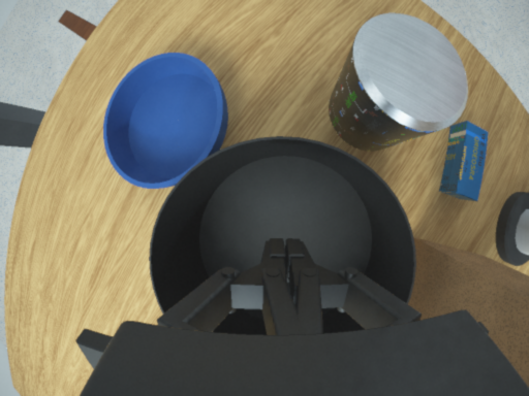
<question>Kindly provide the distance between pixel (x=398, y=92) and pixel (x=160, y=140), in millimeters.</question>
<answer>211</answer>
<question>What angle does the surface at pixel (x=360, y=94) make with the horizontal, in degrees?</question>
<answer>90</answer>
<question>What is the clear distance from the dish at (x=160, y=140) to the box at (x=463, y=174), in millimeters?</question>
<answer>211</answer>
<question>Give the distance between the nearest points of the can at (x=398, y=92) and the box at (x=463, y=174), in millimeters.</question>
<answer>57</answer>
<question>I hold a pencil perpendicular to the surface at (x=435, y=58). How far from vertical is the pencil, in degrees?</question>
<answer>0</answer>
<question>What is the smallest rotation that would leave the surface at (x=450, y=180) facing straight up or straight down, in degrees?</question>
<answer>90</answer>
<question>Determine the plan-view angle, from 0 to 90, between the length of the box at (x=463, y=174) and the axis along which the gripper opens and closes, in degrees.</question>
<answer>77</answer>
